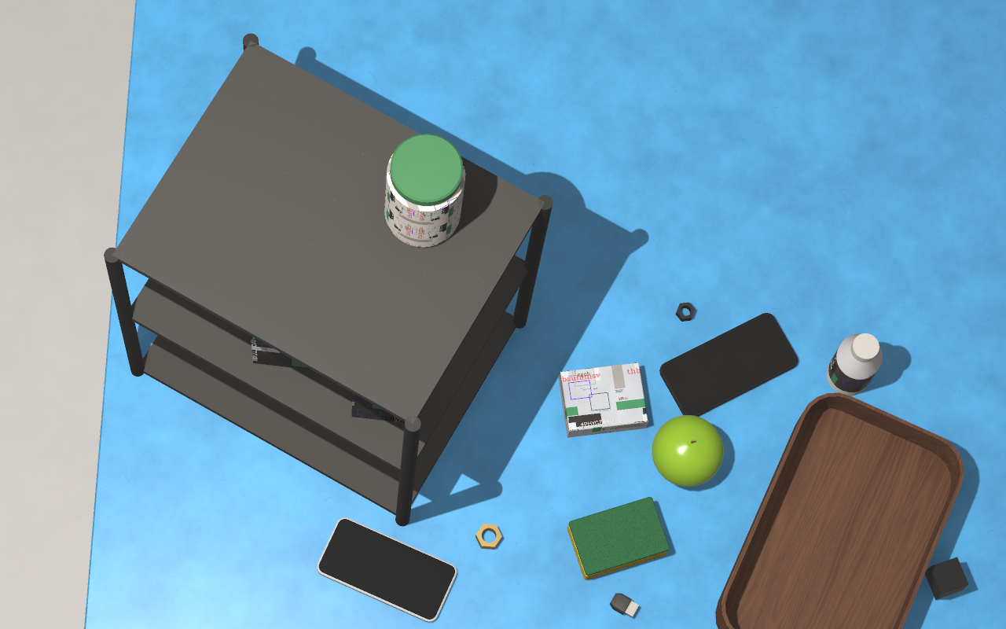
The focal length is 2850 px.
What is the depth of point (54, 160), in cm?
401.8
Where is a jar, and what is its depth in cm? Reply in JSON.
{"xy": [424, 190], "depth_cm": 275.1}
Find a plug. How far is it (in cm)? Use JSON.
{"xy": [623, 605], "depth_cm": 317.9}
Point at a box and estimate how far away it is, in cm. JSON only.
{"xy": [603, 399], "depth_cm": 323.3}
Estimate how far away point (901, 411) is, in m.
3.28
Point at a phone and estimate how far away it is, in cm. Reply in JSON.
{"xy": [728, 365], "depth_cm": 327.6}
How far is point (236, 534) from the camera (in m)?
3.19
